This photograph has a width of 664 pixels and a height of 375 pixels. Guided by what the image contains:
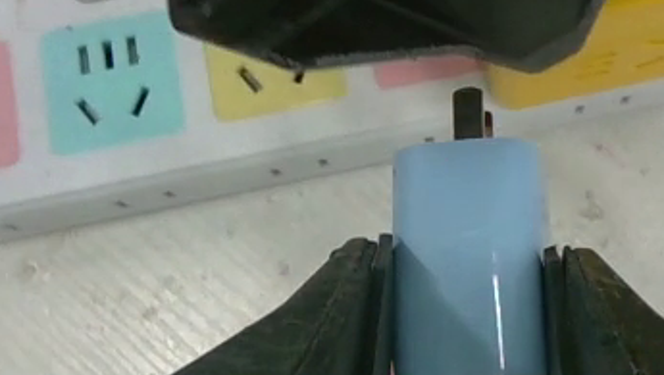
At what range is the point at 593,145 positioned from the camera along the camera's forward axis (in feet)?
0.77

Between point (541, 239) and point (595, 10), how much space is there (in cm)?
4.0

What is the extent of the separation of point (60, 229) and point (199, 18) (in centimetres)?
16.6

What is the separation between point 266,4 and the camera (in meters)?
0.09

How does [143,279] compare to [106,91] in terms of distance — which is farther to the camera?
[143,279]

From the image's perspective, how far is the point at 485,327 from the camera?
132mm

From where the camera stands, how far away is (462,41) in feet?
0.45

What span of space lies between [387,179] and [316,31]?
0.436 ft

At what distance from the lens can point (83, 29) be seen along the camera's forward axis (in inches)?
9.11

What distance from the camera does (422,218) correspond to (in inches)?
5.39

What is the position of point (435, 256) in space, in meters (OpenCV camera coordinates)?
(0.017, 0.011, 0.136)

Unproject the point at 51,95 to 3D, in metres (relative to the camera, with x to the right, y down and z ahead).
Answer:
(-0.070, -0.024, 0.230)

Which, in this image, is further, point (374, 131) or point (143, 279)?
point (143, 279)

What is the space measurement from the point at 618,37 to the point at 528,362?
75 millimetres

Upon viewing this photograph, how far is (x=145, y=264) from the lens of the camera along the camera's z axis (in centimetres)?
25.0

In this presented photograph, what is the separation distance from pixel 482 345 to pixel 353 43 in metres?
0.05

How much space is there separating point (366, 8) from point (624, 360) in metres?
0.06

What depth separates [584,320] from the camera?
0.10 m

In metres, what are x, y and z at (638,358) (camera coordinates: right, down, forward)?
(0.033, 0.018, 0.085)

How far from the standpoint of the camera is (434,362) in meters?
0.13
